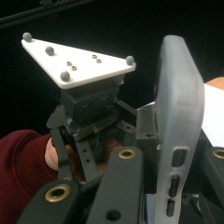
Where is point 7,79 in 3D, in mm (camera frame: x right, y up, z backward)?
(-460, 145, -985)

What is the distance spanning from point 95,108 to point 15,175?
0.406 ft

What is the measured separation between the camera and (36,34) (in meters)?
0.960

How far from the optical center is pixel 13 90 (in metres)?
1.009

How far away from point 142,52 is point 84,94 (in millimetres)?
1083

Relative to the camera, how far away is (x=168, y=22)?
1.181 metres

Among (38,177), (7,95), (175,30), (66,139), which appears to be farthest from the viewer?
(175,30)

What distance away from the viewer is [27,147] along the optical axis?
0.251 m

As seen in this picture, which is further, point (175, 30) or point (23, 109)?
point (175, 30)

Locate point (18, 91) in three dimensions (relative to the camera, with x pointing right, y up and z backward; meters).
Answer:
(-0.431, 0.094, -1.019)

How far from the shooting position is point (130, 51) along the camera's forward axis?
1.156 meters

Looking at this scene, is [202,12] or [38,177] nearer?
[38,177]

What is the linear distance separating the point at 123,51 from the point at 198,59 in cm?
59.2

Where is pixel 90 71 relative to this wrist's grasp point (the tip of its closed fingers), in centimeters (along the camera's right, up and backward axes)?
(-4.1, 3.6, -4.3)

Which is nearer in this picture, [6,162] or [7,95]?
[6,162]

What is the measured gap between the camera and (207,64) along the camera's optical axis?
1423 mm

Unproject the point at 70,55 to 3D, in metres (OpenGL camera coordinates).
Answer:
(-0.031, 0.043, -0.161)

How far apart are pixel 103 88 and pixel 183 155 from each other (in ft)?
0.388

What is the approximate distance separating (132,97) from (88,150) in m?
1.113

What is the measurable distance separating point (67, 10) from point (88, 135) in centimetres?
93.7

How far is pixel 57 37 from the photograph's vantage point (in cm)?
99.4

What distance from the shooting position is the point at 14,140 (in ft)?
0.835

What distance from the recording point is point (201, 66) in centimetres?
140.0

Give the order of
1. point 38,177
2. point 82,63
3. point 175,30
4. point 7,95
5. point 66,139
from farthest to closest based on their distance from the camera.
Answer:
point 175,30 → point 7,95 → point 38,177 → point 66,139 → point 82,63

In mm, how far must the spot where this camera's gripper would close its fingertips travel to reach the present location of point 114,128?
90

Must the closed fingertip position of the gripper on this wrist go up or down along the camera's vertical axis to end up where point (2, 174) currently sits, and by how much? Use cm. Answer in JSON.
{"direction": "down", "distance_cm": 6.2}

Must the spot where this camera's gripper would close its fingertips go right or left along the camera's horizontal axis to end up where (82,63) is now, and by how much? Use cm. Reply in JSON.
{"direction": "left", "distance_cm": 4.7}
